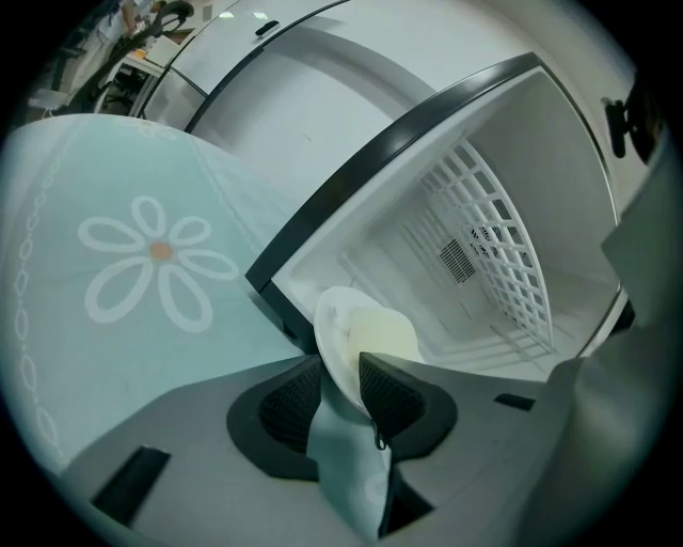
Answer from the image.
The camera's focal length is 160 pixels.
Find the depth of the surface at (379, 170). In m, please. 0.095 meters
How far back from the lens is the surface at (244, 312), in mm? 142 millimeters
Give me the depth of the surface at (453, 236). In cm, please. 27.9 centimeters
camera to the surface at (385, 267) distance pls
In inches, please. 12.5 inches
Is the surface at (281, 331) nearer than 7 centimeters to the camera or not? No
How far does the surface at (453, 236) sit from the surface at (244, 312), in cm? 36.1 centimeters
